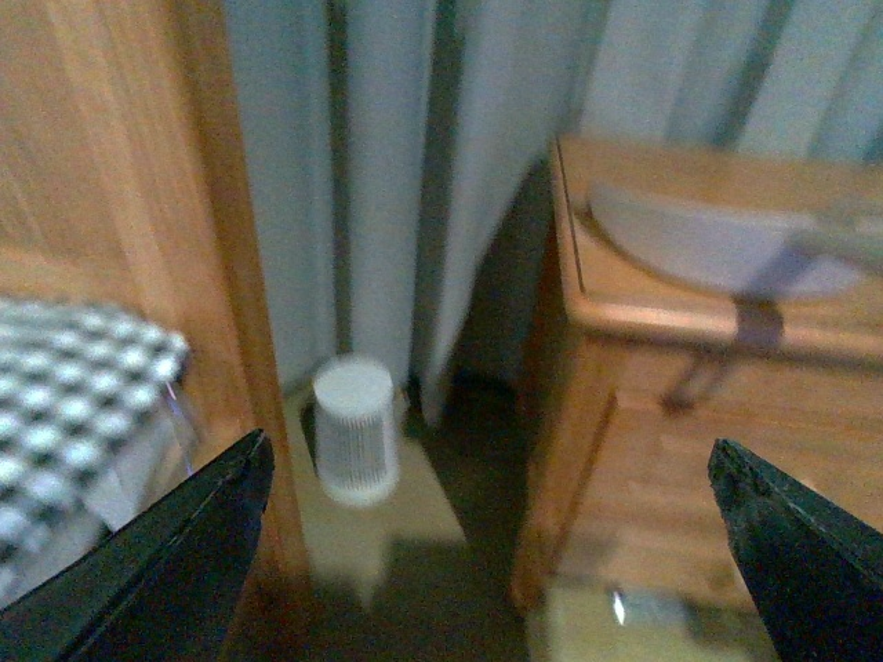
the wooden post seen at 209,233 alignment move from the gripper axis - Left by 13.5 cm; down by 3.1 cm
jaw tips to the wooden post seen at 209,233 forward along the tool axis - 21.2 cm
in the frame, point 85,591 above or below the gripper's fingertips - Below
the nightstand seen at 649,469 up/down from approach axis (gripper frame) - Down by 26.2 cm
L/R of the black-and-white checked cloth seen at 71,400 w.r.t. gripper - Left
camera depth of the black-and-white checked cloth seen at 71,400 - 28.6 cm
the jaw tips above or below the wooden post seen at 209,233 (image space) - Below
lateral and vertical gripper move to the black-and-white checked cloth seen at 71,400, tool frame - Left by 20.2 cm; down by 10.2 cm
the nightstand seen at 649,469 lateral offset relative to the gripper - Right by 17.0 cm
